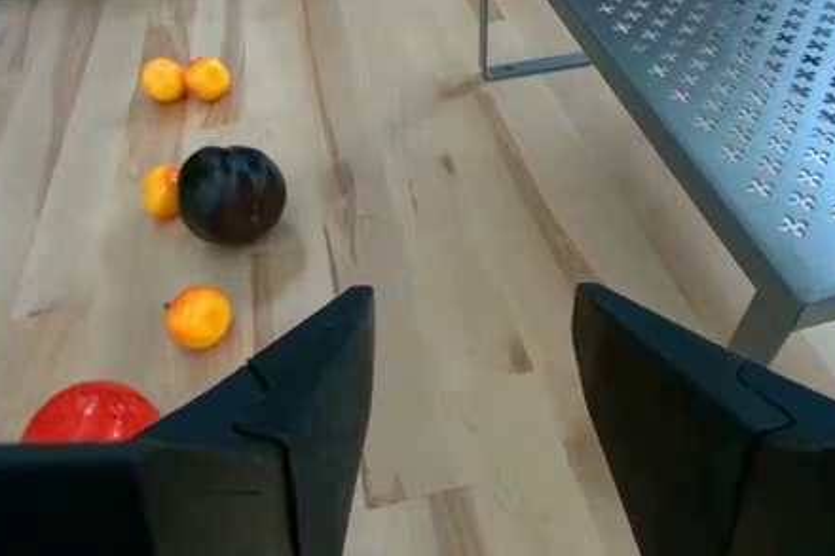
The distance between the lens and the small orange fruit located at column 198, row 312 is 30.3cm.
Measured across, the small orange fruit located at column 198, row 312 comes to 3.0cm.
